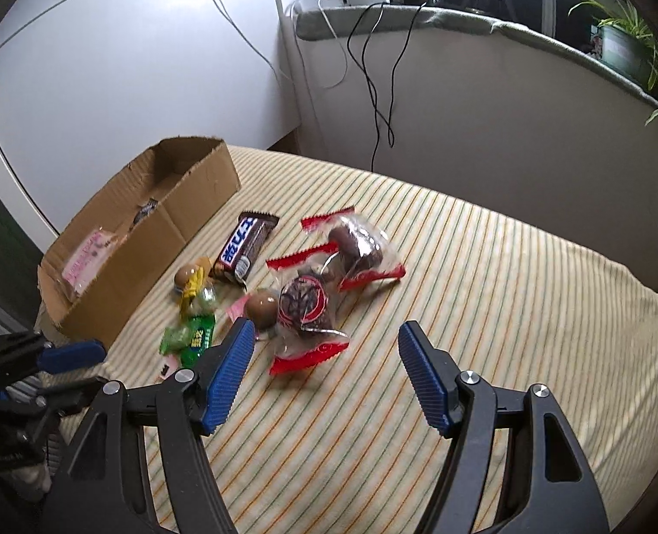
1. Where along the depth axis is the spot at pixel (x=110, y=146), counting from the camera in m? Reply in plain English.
Close to 0.282m.
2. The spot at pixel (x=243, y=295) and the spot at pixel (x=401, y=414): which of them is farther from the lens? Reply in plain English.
The farther one is the spot at pixel (x=243, y=295).
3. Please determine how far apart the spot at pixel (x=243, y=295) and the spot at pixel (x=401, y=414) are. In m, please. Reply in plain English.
Somewhere around 0.147m.
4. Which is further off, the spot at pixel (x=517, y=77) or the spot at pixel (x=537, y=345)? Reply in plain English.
The spot at pixel (x=517, y=77) is the farther one.
